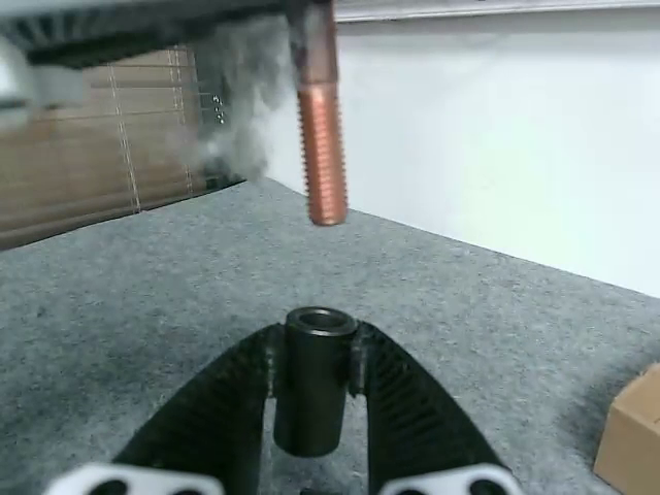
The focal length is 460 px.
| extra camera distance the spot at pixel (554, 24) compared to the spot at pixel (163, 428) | 34 cm |
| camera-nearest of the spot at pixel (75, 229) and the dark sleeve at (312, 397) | the dark sleeve at (312, 397) |
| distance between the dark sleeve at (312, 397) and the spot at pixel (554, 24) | 44 cm |
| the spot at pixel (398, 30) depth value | 53 cm |
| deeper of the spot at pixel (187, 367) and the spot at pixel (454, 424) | the spot at pixel (187, 367) |
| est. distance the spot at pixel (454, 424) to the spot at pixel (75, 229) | 72 cm |
